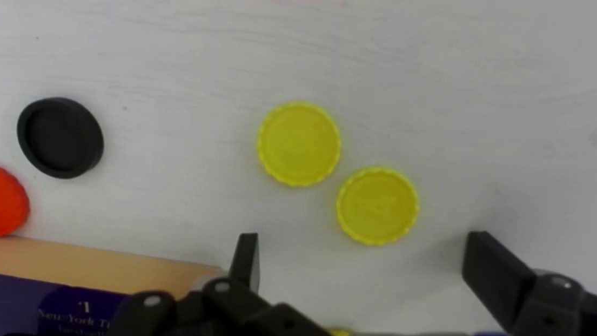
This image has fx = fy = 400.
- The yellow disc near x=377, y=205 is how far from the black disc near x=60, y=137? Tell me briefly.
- About 127mm, straight-line.
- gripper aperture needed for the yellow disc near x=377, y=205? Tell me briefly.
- 31mm or so.
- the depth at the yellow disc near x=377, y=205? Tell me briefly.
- It's 152mm away.
